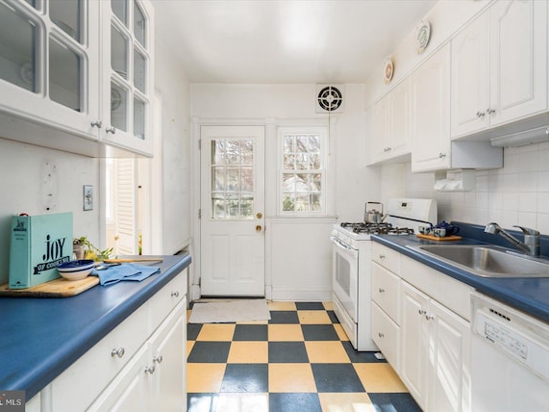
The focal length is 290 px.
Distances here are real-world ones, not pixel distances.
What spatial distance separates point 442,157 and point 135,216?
7.38 feet

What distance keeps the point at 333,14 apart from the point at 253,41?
2.27 ft

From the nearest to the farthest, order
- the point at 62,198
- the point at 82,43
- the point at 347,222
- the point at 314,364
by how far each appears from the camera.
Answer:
1. the point at 82,43
2. the point at 62,198
3. the point at 314,364
4. the point at 347,222

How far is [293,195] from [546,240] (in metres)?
2.26

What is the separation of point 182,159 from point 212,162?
0.46 meters

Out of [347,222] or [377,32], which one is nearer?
[377,32]

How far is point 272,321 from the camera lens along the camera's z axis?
9.13ft

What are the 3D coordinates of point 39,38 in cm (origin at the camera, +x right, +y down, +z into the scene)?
(-68, -48, 80)

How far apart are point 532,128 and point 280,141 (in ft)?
7.56

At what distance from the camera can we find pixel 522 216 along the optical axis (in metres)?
1.70

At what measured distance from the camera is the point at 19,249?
925 mm

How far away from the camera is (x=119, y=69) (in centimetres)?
122

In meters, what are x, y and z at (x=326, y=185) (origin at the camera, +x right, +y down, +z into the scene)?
(0.61, -0.25, 3.42)

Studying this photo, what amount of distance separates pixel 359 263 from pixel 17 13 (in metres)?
2.28

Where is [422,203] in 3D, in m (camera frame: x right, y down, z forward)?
(1.19, -0.02, 2.34)

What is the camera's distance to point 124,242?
2420mm

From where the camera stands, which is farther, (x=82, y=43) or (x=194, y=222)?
(x=194, y=222)

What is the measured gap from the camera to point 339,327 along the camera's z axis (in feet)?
8.83

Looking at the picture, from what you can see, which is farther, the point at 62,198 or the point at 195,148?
the point at 195,148

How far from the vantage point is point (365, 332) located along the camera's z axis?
2.28 metres

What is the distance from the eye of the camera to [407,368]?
1710 mm

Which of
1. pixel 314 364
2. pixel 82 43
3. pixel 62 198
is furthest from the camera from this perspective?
pixel 314 364

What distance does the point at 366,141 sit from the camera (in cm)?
332
